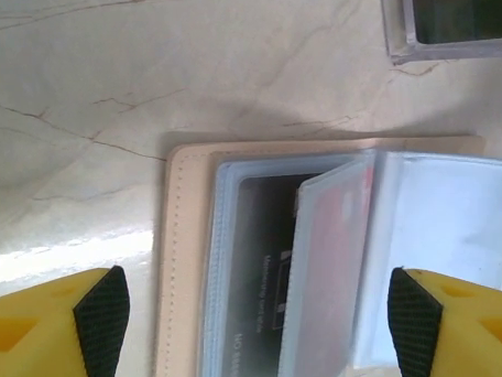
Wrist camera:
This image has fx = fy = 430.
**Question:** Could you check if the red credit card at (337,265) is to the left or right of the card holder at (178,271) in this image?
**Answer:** right

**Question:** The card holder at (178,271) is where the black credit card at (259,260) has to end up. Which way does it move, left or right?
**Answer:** left

